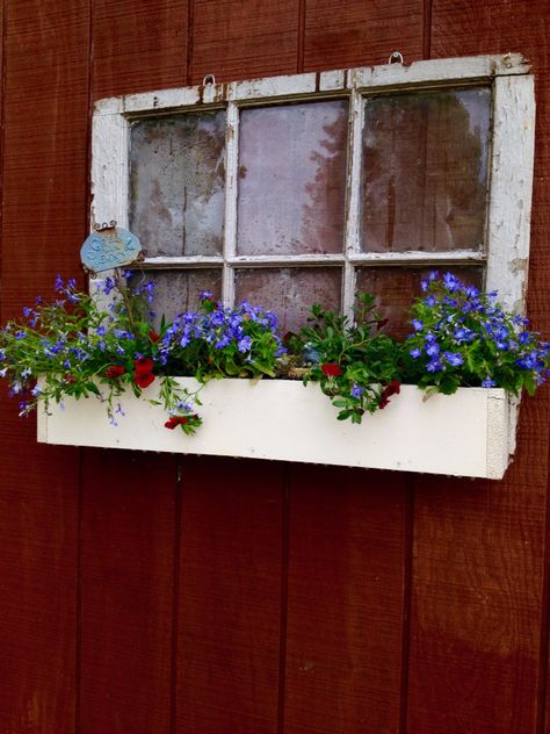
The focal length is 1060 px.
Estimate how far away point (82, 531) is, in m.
2.189
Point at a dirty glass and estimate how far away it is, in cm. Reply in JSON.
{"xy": [425, 171], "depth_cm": 191.3}
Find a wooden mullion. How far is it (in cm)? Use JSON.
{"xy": [352, 202], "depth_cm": 193.8}
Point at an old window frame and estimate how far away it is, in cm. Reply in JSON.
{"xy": [356, 88], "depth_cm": 192.1}
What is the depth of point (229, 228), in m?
2.017
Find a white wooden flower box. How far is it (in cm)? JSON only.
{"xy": [303, 426], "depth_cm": 182.9}
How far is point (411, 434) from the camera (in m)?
1.773
